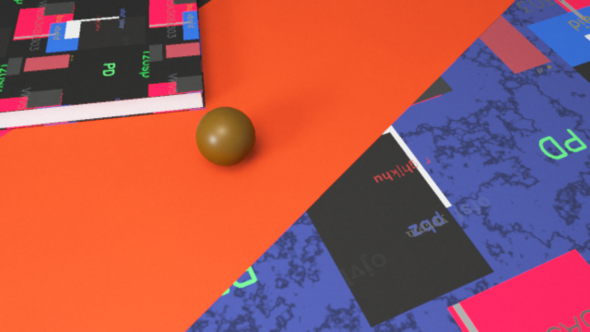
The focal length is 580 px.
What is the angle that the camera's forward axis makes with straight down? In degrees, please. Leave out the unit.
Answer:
38
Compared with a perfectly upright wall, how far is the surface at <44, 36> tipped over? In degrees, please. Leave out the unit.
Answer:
90
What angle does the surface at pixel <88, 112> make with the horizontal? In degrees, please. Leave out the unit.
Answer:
90
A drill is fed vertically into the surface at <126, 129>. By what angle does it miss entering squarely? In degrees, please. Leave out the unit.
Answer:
0
